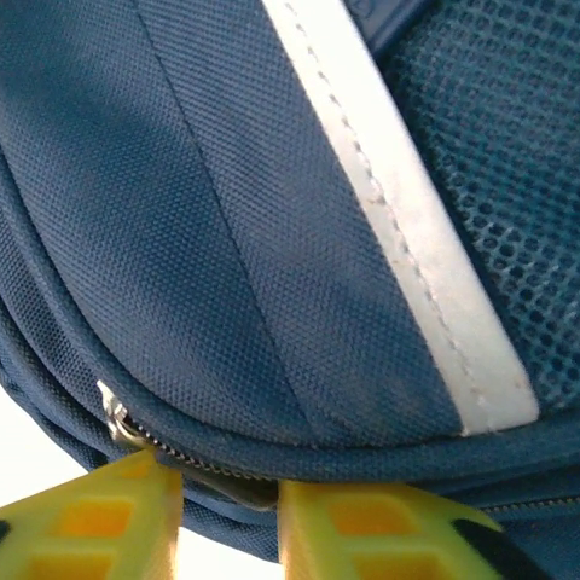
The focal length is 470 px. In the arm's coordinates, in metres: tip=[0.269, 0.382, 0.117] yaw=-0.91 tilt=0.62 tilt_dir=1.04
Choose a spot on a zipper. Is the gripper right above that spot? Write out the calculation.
Zipper: pixel (195, 459)
Where the gripper would land: (227, 470)
Error right in the image ≈ 0.001 m
Error up in the image ≈ 0.007 m
Image right, in the arm's axes = (cos(yaw), sin(yaw)) = (cos(-0.91), sin(-0.91)) = (0.614, -0.790)
Image up, in the arm's axes = (-sin(yaw), cos(yaw)) = (0.790, 0.614)
Move = error right * image right + error up * image up = 0.001 * (0.614, -0.790) + 0.007 * (0.790, 0.614) = (0.006, 0.004) m
New position = tip + move = (0.269, 0.382) + (0.006, 0.004) = (0.275, 0.386) m
Distance to move = sqrt(0.006^2 + 0.004^2) = 0.007 m
Lined up (within 0.02 m)? 0.007 < 0.02, so yes
